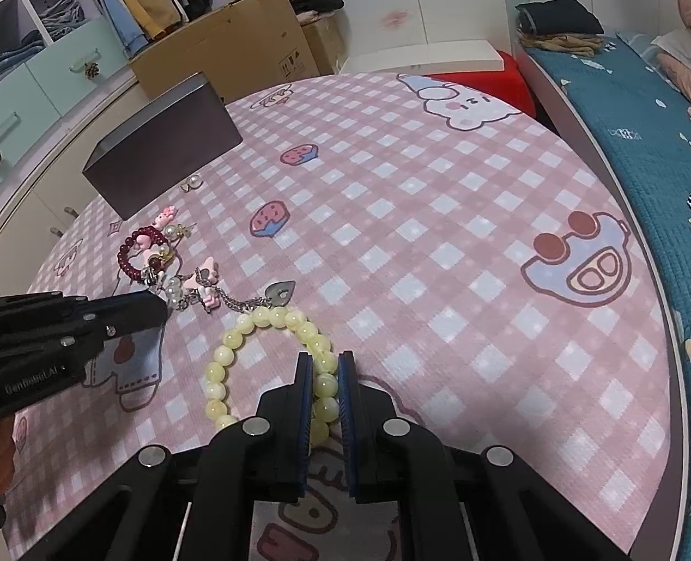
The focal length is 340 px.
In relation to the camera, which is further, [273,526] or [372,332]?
[372,332]

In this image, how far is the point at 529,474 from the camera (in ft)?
0.19

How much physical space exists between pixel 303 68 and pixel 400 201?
976 millimetres

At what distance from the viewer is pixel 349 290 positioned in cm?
15.5

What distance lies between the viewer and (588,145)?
2.017ft

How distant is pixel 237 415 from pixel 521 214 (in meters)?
0.16

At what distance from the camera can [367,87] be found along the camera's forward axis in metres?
0.28

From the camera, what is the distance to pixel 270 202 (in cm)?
21.2

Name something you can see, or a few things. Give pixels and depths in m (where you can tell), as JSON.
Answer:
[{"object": "cardboard box", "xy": [225, 49], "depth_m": 0.691}, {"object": "bed", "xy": [678, 141]}, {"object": "yellow bracelet", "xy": [221, 374]}, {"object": "chain bracelet", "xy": [237, 304]}]

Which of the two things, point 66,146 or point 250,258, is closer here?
point 250,258

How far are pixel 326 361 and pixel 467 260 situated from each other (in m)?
0.08

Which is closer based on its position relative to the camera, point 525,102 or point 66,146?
point 66,146

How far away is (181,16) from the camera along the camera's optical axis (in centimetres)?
86.8

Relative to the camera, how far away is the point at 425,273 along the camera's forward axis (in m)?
0.15

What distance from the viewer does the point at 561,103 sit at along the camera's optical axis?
73.4cm

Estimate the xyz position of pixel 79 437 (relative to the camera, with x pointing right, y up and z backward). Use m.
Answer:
(-0.164, -0.099, -0.144)

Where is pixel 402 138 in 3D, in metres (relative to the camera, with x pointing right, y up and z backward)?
(0.040, 0.097, -0.214)

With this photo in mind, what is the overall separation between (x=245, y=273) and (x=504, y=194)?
14.7 centimetres
